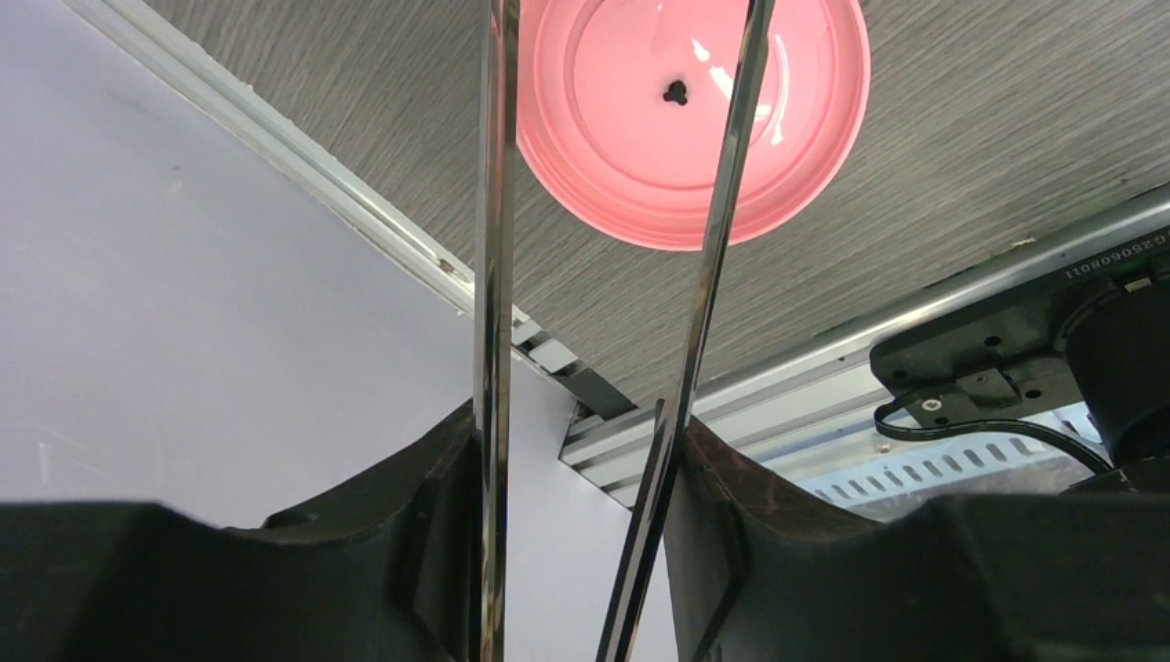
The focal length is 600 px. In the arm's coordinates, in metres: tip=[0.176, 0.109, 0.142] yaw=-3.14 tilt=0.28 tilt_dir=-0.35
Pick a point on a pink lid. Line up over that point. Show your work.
Pink lid: at (622, 138)
Going straight down, the gripper lands at: (660, 164)
Gap right in the picture ≈ -0.016 m
Gap up in the picture ≈ 0.009 m
Picture right, in the arm's axes = (cos(yaw), sin(yaw)) = (cos(-3.14), sin(-3.14)) = (-1.000, -0.002)
Picture up, in the arm's axes = (-sin(yaw), cos(yaw)) = (0.002, -1.000)
Move = gap right × picture right + gap up × picture up = -0.016 × (-1.000, -0.002) + 0.009 × (0.002, -1.000) = (0.016, -0.009) m
Target = tip + move = (0.176, 0.109) + (0.016, -0.009) = (0.192, 0.100) m
Distance to move = √(0.016² + (-0.009)²) = 0.018 m
Lined up to begin with (within 0.02 m)? 0.018 < 0.02, so yes
